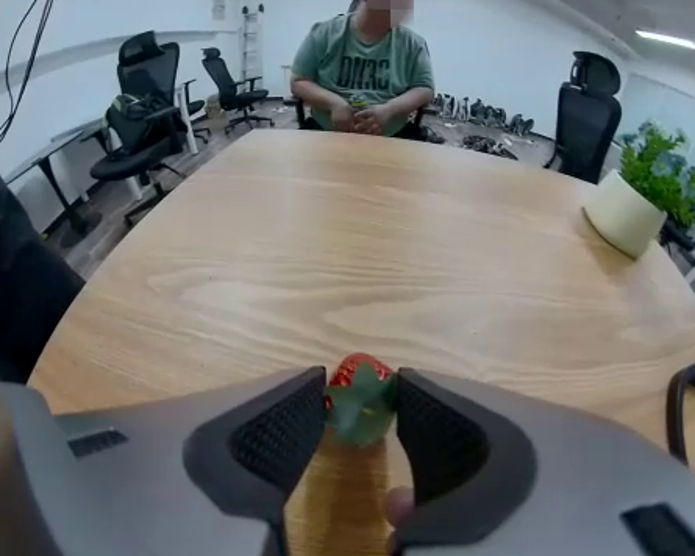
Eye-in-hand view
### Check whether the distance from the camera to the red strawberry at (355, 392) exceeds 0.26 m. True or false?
false

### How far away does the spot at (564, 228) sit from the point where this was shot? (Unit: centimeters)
21.9 cm

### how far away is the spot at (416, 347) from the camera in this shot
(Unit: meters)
0.135 m

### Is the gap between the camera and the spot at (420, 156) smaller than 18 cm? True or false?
false

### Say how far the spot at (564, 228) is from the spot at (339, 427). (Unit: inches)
12.7 in

